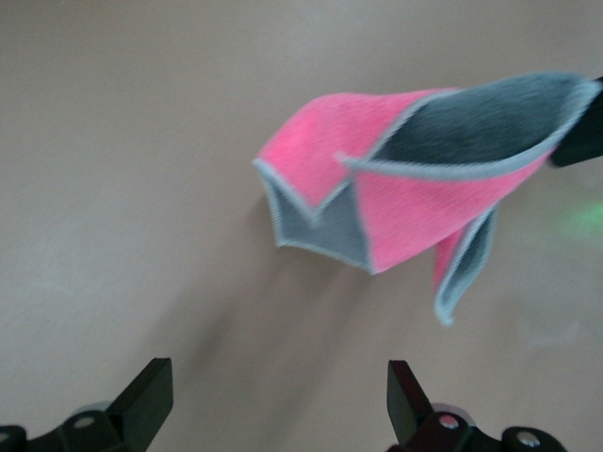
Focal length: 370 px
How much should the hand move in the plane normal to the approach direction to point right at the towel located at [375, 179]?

0.051 metres to the right / 0.087 metres up.

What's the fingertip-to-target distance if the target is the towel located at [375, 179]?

Roughly 0.113 metres.

